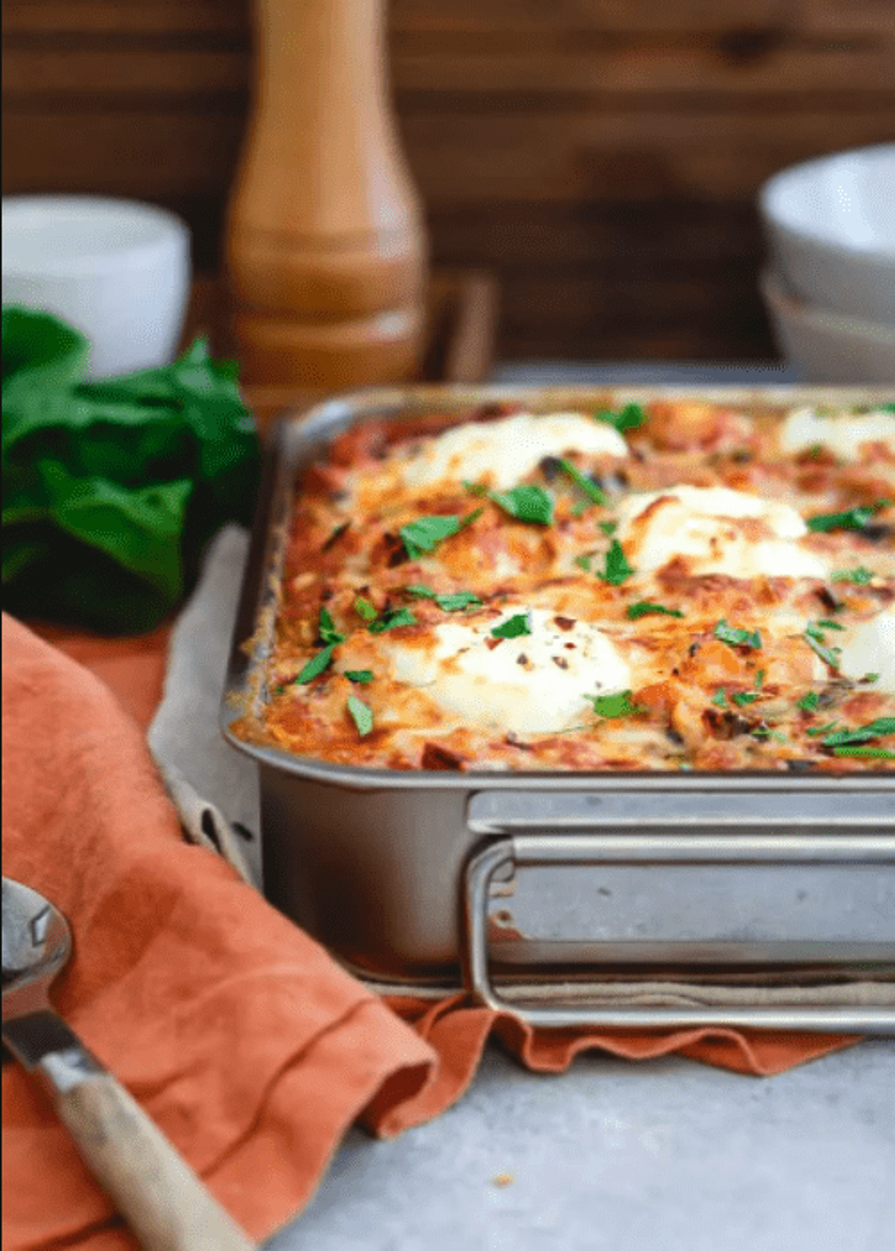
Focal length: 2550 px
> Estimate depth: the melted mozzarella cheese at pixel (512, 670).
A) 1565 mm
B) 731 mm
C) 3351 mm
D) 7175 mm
B) 731 mm
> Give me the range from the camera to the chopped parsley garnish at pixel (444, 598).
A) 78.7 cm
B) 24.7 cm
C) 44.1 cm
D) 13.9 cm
A) 78.7 cm
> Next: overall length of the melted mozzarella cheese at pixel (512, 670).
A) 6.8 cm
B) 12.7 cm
A) 6.8 cm
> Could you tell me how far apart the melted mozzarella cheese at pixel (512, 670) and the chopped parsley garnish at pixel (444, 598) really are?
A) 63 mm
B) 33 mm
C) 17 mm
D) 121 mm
A) 63 mm
